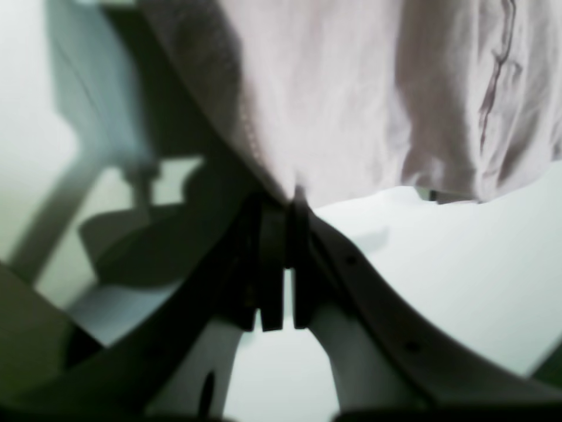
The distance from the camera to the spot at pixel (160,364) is 52 millimetres.
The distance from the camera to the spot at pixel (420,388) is 47 millimetres.
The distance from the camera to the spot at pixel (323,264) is 81 millimetres.
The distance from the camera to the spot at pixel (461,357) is 53 millimetres.
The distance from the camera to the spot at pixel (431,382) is 48 millimetres.
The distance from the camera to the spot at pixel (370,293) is 68 millimetres.
